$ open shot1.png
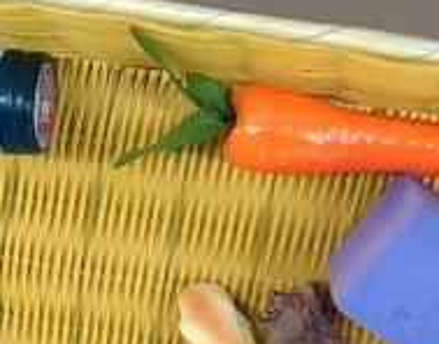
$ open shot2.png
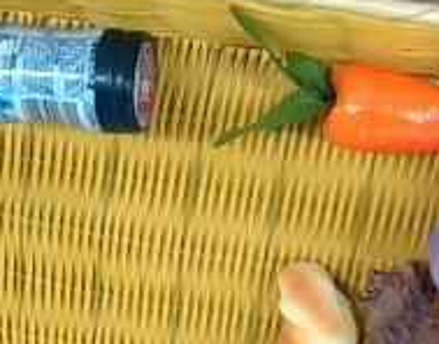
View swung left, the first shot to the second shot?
Yes
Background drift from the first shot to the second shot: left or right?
Right
